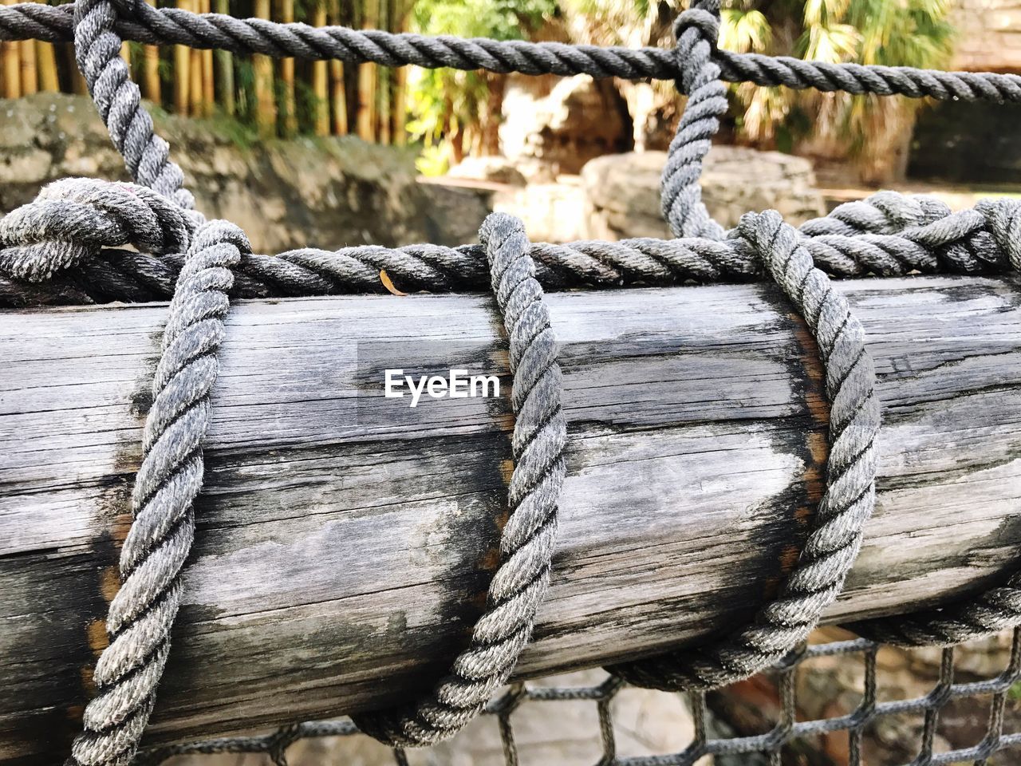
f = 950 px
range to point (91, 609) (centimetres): 83
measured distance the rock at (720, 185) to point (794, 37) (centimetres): 107
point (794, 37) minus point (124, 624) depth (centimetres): 356
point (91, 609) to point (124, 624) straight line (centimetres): 4
